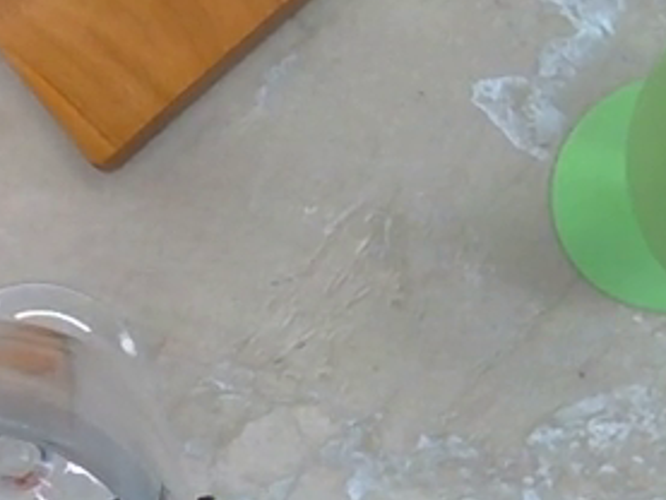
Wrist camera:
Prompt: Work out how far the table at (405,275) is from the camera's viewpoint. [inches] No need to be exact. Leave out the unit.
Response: 14

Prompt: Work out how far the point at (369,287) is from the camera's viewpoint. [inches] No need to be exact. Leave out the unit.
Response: 14

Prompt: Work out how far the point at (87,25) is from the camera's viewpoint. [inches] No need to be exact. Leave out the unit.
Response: 13

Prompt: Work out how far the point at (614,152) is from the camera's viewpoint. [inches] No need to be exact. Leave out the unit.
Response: 13

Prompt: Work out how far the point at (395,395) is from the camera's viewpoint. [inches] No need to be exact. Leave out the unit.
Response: 14

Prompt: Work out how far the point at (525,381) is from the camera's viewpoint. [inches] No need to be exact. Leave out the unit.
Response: 14

